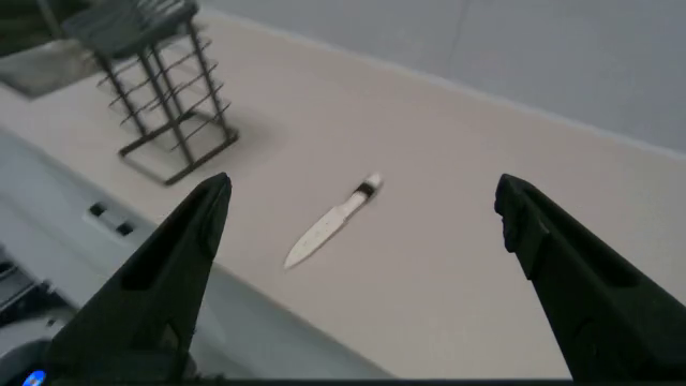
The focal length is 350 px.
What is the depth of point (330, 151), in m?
0.53
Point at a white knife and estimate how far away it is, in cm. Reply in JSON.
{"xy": [334, 219], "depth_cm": 44.7}
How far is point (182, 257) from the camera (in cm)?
8.4
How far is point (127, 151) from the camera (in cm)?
53.2
